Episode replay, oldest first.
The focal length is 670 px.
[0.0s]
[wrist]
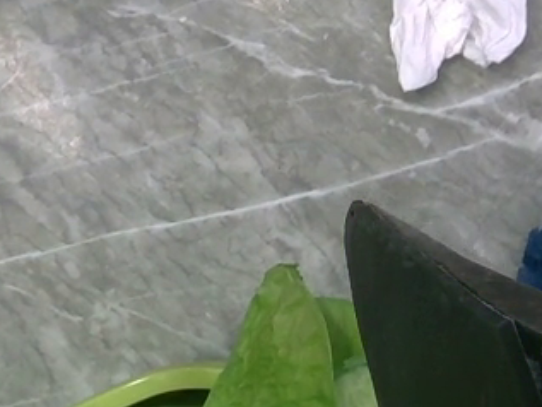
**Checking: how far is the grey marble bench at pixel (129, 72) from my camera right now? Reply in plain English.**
The picture puts the grey marble bench at pixel (129, 72) at a depth of 330 millimetres.

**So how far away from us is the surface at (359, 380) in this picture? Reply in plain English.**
Measured from the camera, the surface at (359, 380) is 203 millimetres away.

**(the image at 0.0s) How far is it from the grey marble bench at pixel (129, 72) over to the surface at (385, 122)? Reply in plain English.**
A straight line from the grey marble bench at pixel (129, 72) to the surface at (385, 122) would be 128 millimetres long.

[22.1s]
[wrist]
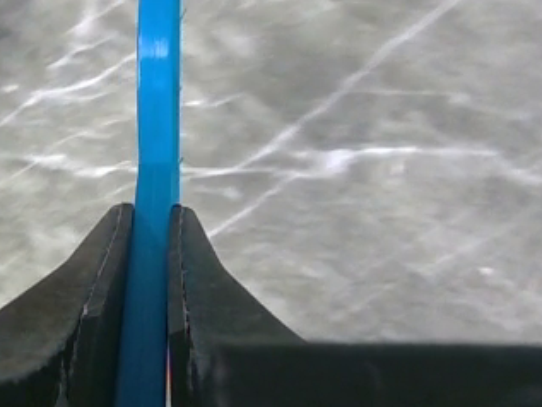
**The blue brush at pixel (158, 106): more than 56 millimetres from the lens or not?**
Yes

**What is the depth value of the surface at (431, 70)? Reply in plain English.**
The estimated depth of the surface at (431, 70) from the camera is 337 millimetres.

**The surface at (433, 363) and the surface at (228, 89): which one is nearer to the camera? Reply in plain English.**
Of the surface at (433, 363) and the surface at (228, 89), nearest the camera position is the surface at (433, 363).

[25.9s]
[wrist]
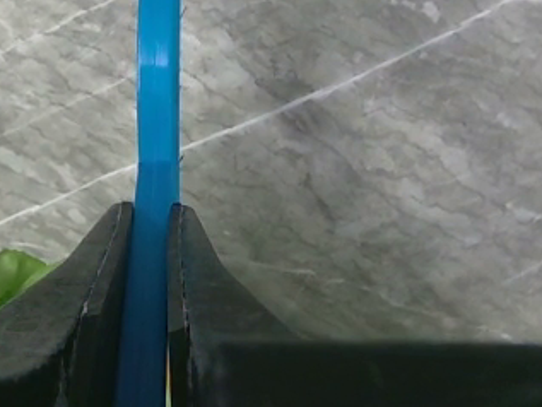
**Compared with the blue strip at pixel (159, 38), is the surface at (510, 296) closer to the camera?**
No

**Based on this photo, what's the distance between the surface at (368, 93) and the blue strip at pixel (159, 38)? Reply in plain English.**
In the real scene, the surface at (368, 93) and the blue strip at pixel (159, 38) are separated by 173 millimetres, point to point.

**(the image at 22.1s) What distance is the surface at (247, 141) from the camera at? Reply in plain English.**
The surface at (247, 141) sits 336 millimetres from the camera.

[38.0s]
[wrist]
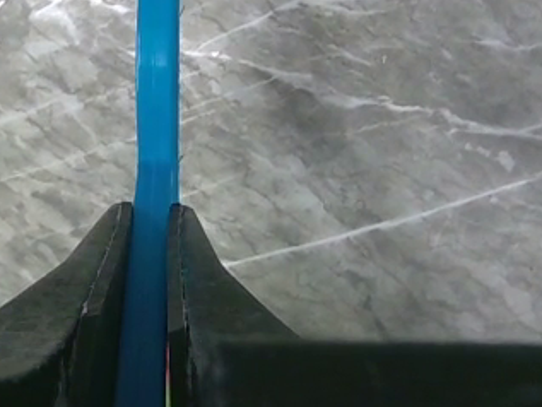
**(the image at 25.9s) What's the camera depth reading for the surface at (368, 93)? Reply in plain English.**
Seen from the camera, the surface at (368, 93) lies at a depth of 296 millimetres.

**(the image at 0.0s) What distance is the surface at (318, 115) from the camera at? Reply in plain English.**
The depth of the surface at (318, 115) is 328 millimetres.

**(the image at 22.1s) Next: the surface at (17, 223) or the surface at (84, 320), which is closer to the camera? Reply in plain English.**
Looking at the surface at (17, 223) and the surface at (84, 320), what sits nearer the lens is the surface at (84, 320).

